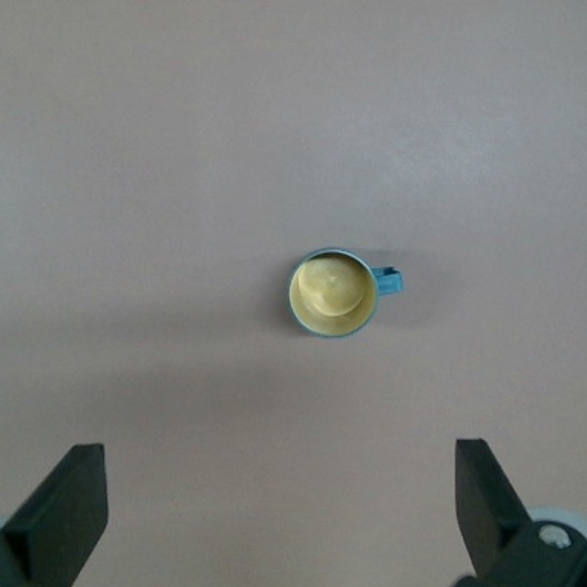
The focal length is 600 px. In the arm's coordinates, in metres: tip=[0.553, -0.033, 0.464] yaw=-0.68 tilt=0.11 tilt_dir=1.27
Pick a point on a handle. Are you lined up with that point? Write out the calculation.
Handle: pixel (386, 278)
Going straight down, the gripper lands at: (324, 285)
Error right in the picture ≈ 0.064 m
Error up in the picture ≈ 0.009 m
Picture right, in the arm's axes = (cos(yaw), sin(yaw)) = (cos(-0.68), sin(-0.68)) = (0.778, -0.629)
Picture up, in the arm's axes = (-sin(yaw), cos(yaw)) = (0.629, 0.778)
Move = error right × picture right + error up × picture up = 0.064 × (0.778, -0.629) + 0.009 × (0.629, 0.778) = (0.055, -0.033) m
New position = tip + move = (0.553, -0.033) + (0.055, -0.033) = (0.608, -0.066) m
Distance to move = √(0.055² + (-0.033)²) = 0.064 m
Lined up (within 0.02 m)? 0.064 ≥ 0.02, so no
